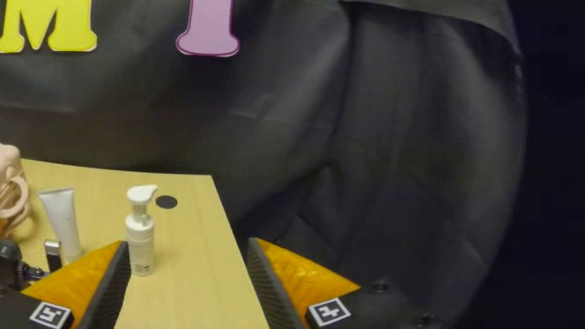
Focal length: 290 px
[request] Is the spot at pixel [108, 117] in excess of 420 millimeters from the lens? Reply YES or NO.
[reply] YES
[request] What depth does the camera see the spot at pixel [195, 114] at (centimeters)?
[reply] Depth: 75.9 centimeters.
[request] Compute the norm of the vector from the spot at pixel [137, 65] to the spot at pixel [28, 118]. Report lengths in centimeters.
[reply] My estimate is 37.0 centimeters.
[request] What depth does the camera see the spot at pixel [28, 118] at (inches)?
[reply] Close to 21.1 inches.
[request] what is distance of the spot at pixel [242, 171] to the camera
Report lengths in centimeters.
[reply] Roughly 92.9 centimeters from the viewpoint.
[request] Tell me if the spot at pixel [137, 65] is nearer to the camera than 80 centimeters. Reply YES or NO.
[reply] YES
